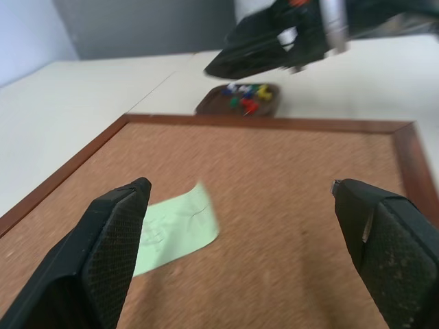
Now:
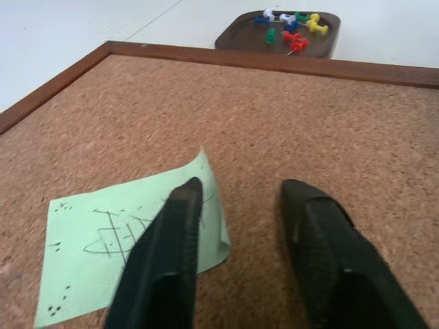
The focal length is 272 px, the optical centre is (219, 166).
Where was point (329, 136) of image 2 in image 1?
[278, 166]
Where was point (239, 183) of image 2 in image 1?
[223, 198]
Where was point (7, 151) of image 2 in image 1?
[67, 194]
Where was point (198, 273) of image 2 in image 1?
[201, 247]
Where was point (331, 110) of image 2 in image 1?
[280, 150]
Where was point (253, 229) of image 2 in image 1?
[232, 223]
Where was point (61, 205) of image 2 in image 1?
hidden
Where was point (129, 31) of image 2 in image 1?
[137, 104]
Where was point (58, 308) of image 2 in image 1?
hidden
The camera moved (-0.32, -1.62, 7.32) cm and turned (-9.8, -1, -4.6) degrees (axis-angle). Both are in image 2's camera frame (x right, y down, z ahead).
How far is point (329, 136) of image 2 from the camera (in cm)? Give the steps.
In image 1: (278, 166)
Lens distortion: small
Without the rotation = (278, 166) rotated by (9.8, 1, 4.6) degrees = (286, 124)
Disparity in x = 286 − 329 = -43 px
Pixels from centre = 286 − 219 = 67 px
Depth = (focal length × move right − pixels from centre × move ahead) ÷ disparity = (272 × (-0.32) − 67 × 7.32) ÷ (-43) = (-87.04 − 490.44) ÷ (-43) = -577.48 ÷ (-43) = 13.4 cm
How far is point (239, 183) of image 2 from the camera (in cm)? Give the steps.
In image 1: (223, 198)
Lens distortion: small
Without the rotation = (223, 198) rotated by (9.8, 1, 4.6) degrees = (227, 152)
Disparity in y = 152 − 183 = -31 px
Pixels from centre = 152 − 166 = -14 px
Depth = (focal length × move down − pixels from centre × move ahead) ÷ disparity = (272 × (-1.62) − (-14) × 7.32) ÷ (-31) = (-440.64 − (-102.48)) ÷ (-31) = -338.16 ÷ (-31) = 10.9 cm
